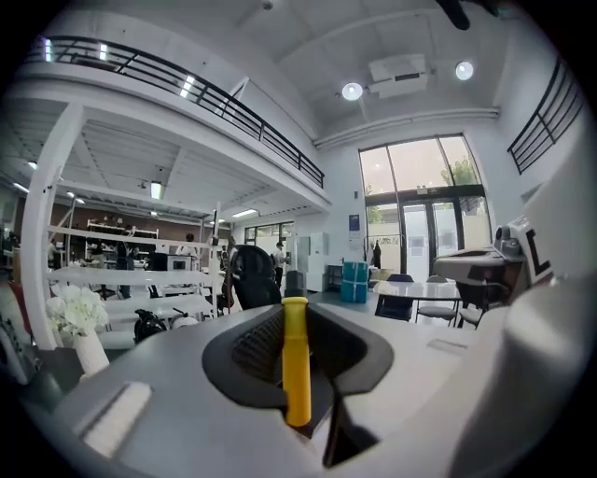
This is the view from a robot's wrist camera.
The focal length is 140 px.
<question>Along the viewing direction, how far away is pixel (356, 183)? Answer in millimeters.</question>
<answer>3990</answer>
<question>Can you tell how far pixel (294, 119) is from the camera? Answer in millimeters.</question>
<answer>3494</answer>
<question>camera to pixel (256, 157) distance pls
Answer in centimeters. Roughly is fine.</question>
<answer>209</answer>
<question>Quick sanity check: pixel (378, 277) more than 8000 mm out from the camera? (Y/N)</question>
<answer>N</answer>
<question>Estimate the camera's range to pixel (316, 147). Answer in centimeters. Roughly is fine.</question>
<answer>455</answer>
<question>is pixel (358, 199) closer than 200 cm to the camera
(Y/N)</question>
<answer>N</answer>
